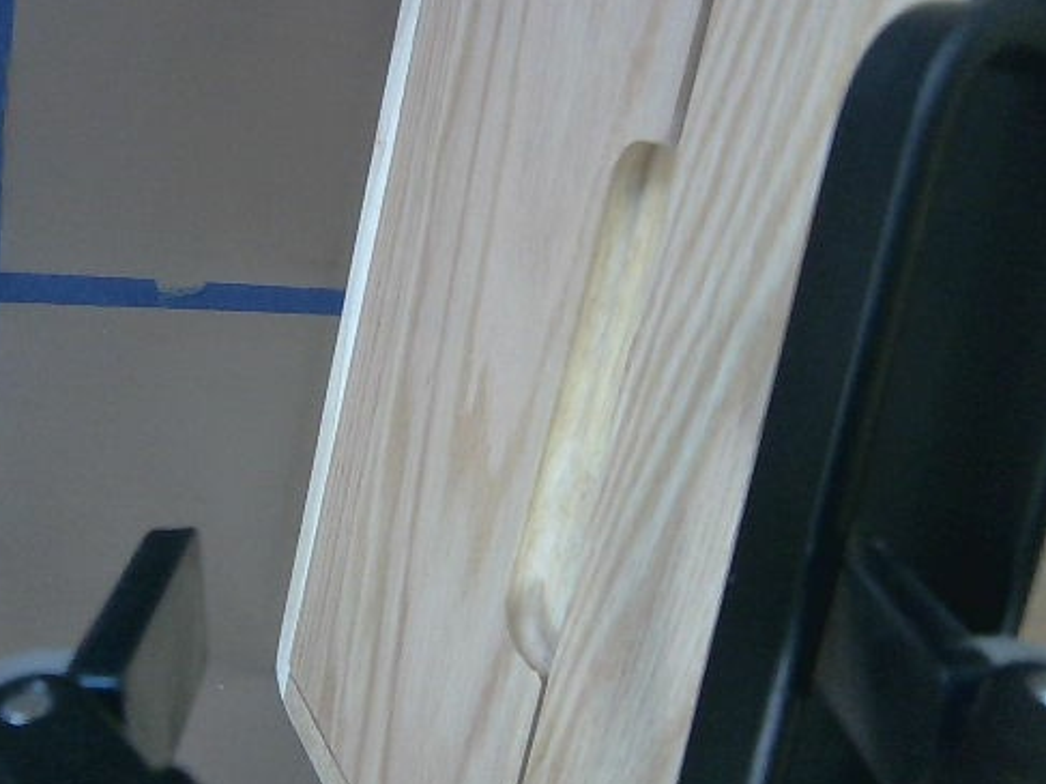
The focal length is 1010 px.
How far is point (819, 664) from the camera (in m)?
0.14
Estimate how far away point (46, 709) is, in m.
0.10
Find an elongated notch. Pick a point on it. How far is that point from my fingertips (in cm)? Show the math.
Where the fingertips would meet: at (502, 556), depth ≈ 15.9 cm
Elongated notch: at (585, 445), depth ≈ 22.6 cm
Ahead = object depth - fingertip depth = 22.6 - 15.9 = 6.7 cm
Right of the fingertips ≈ 2.3 cm
Down from the fingertips ≈ -0.9 cm
Straight-line distance = sqrt(ahead^2 + right^2 + down^2) = sqrt(6.7^2 + 2.3^2 + (-0.9)^2) = 7.1 cm
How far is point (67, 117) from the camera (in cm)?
30.9
